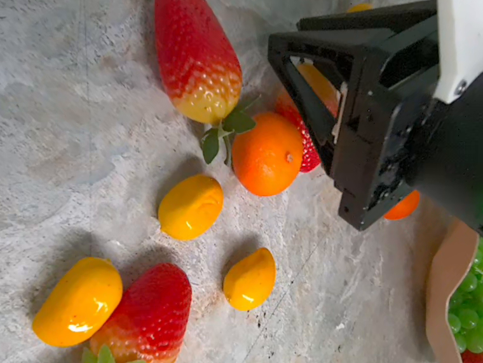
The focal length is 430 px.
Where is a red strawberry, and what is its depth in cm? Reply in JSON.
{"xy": [197, 58], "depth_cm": 19.2}
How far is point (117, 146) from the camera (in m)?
0.201
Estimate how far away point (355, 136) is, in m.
0.173
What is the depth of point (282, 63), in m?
0.233
